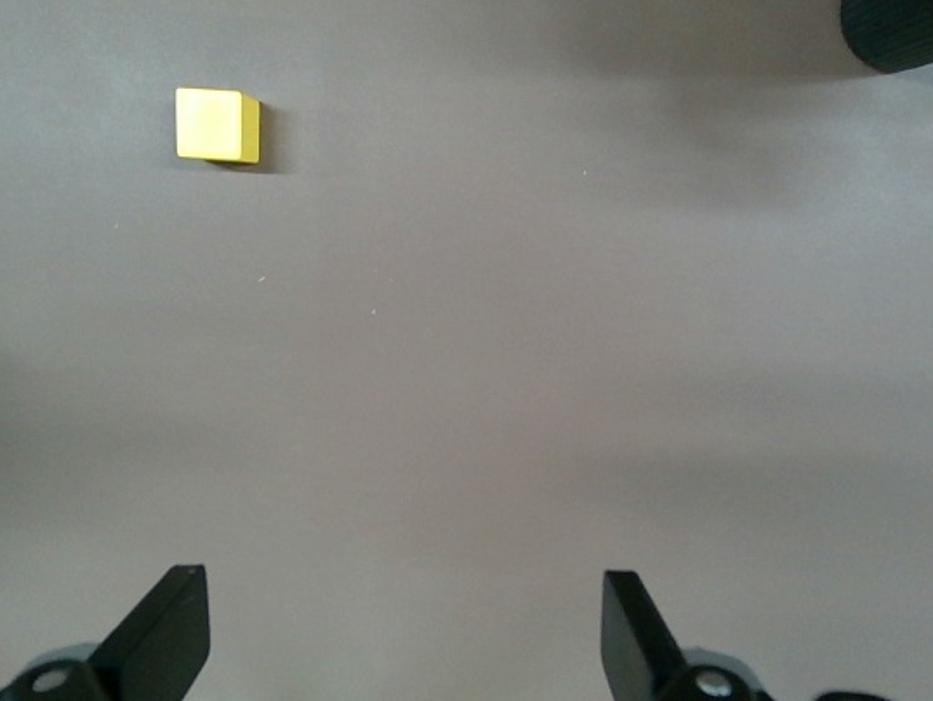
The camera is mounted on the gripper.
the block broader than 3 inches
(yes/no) no
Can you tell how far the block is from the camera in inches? 19.8 inches
